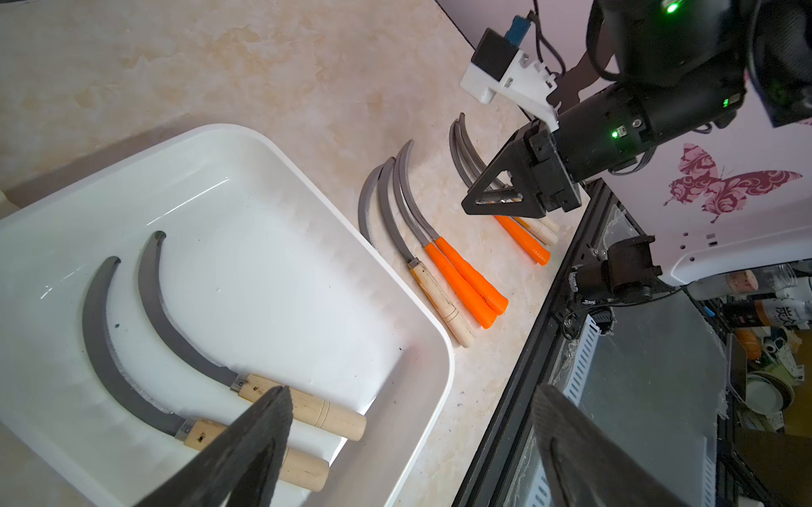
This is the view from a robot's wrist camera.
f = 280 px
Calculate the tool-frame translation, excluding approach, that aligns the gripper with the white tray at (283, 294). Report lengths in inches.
Move the gripper 5.5in to the left and 4.1in down.
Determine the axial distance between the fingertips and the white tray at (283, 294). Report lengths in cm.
About 19.7cm, forward only.
